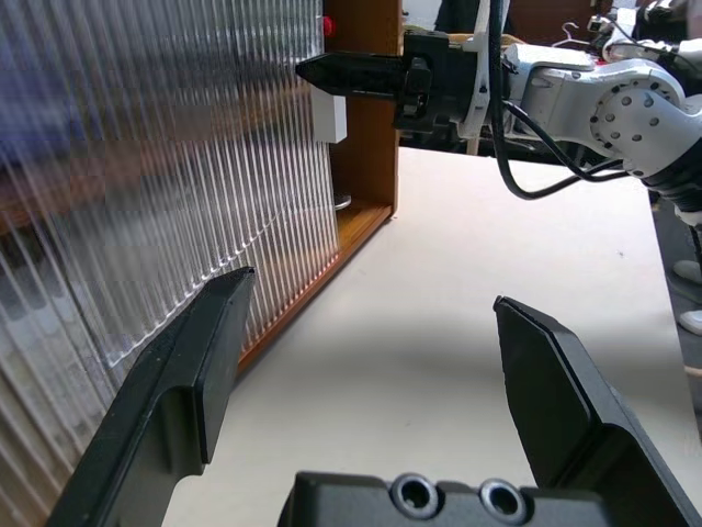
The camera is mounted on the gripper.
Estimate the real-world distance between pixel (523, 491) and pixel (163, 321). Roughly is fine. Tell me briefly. That's roughly 20 cm.
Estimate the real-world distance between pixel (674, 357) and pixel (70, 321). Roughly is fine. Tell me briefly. That's roughly 36 cm.
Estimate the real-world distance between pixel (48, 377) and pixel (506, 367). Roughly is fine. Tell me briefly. That's roughly 18 cm.
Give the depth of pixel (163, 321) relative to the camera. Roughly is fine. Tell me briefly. I'd estimate 22 cm.
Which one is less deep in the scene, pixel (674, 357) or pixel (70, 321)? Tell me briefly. pixel (70, 321)
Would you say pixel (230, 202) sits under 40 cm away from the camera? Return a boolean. True
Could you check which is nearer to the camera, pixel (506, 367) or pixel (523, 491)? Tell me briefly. Closer: pixel (523, 491)
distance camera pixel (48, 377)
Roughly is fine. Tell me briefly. About 17 cm.
